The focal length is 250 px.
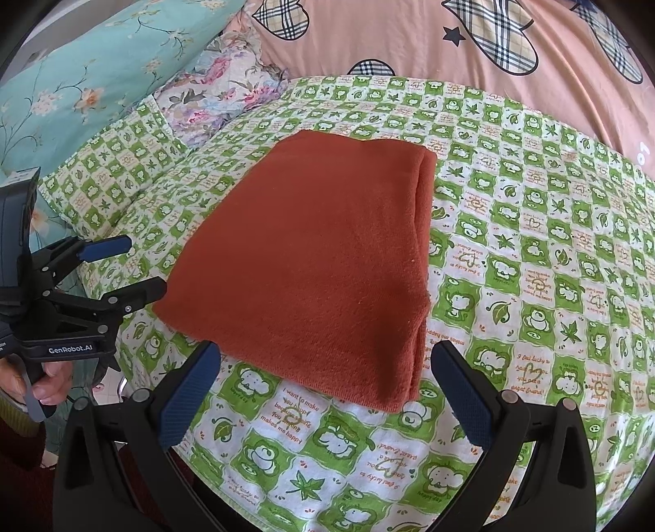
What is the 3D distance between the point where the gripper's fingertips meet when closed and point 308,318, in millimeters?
53

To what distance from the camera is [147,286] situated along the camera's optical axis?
0.495 ft

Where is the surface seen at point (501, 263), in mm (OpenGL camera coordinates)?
(176, 6, -207)

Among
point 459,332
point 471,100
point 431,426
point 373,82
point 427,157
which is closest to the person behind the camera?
point 431,426

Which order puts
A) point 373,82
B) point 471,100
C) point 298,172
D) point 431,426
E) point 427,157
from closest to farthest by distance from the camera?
point 431,426 < point 427,157 < point 298,172 < point 471,100 < point 373,82

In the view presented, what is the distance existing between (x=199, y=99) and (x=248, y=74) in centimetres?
14.7

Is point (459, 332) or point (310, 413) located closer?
point (310, 413)

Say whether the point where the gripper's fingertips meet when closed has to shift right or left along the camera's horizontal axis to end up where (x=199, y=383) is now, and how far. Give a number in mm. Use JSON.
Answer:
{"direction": "left", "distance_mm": 52}

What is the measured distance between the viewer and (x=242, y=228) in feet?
0.775

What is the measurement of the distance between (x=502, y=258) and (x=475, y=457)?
0.188m

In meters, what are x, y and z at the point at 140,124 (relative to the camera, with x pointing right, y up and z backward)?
(-0.440, 0.345, -0.402)

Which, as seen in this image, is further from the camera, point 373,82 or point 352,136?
point 373,82

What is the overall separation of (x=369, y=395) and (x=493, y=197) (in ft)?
0.920

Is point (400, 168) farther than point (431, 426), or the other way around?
point (400, 168)

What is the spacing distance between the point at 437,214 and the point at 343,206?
0.110 m

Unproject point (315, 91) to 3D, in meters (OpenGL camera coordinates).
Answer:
(-0.024, 0.419, -0.486)

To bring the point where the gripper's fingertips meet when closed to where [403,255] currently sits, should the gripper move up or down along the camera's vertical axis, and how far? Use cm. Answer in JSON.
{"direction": "up", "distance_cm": 4.7}

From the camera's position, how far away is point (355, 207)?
225 millimetres

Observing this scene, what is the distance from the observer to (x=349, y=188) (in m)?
0.242

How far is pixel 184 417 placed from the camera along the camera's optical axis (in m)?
0.068

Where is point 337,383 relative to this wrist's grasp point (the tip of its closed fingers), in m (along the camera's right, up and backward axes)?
(0.007, -0.037, -0.022)

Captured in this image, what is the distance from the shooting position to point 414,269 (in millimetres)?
177

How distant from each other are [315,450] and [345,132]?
433mm

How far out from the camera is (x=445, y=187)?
28.1 cm

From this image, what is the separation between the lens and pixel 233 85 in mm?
499

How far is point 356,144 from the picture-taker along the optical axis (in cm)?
30.6

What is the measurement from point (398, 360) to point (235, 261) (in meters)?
0.158
